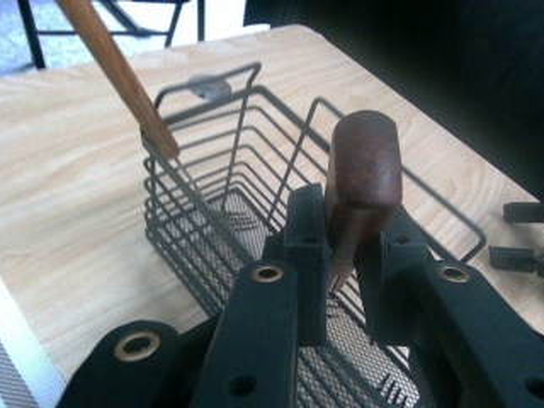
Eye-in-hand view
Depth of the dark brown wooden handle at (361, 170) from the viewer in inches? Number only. 2.8
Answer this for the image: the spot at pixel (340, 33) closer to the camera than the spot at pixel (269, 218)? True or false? false
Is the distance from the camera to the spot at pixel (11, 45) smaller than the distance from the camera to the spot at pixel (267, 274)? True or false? false
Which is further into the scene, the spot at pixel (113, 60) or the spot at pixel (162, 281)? spot at pixel (162, 281)
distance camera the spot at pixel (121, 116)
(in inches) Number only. 14.4
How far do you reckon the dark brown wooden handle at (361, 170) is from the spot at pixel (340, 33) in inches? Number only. 60.5
